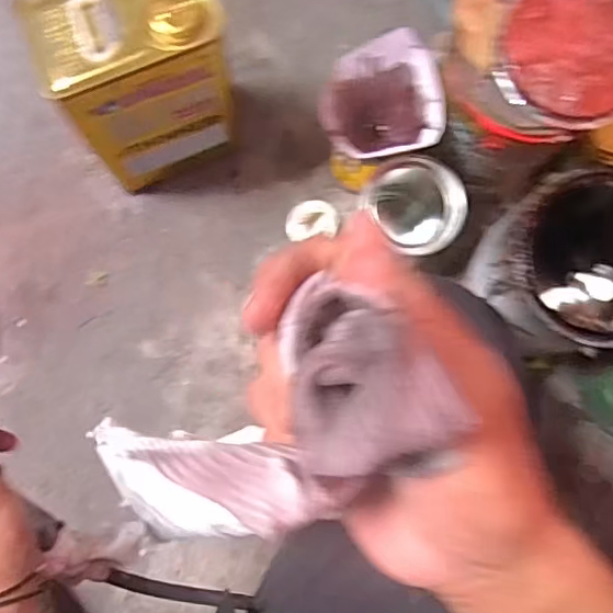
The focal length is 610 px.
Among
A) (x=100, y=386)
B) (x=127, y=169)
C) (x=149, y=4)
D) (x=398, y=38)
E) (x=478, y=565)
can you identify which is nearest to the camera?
(x=478, y=565)

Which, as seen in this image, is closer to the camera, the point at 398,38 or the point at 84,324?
the point at 398,38

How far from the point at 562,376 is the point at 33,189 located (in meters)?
0.680

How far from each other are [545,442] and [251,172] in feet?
1.606

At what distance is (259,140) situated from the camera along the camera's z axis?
764mm

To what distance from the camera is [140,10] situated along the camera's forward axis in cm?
52.2

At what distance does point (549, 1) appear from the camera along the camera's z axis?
1.842 feet

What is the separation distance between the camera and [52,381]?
0.727m

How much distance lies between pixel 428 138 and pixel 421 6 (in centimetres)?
24.8

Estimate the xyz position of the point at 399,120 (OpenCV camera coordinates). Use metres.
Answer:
(0.094, -0.190, 0.641)

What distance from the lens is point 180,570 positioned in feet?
2.347

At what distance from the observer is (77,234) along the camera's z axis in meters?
0.744

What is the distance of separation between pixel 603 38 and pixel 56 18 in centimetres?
46.8

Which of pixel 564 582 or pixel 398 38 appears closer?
pixel 564 582

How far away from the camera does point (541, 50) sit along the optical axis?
55.6 centimetres

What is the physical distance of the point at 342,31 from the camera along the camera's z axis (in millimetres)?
772

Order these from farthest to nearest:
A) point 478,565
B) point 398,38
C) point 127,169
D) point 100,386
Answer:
point 100,386 → point 127,169 → point 398,38 → point 478,565

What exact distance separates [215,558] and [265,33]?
64.7cm

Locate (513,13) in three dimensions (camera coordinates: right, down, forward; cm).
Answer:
(18.3, -25.9, 56.4)

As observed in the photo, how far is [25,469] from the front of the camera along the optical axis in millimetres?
704

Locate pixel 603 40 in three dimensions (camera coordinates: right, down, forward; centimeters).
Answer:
(25.7, -23.1, 55.6)

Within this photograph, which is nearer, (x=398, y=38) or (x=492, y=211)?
(x=398, y=38)

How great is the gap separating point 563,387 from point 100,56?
0.615 m
